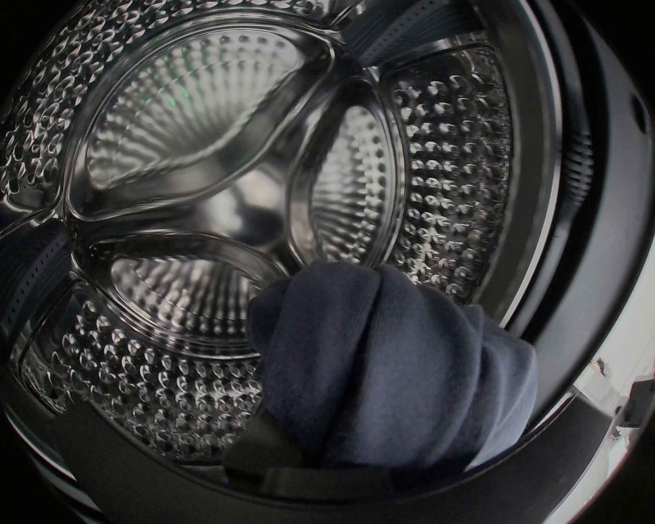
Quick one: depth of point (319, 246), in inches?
It's roughly 9.5 in from the lens.

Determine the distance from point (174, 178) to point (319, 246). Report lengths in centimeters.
Best guess: 18.8 cm.

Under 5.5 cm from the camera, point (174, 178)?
no

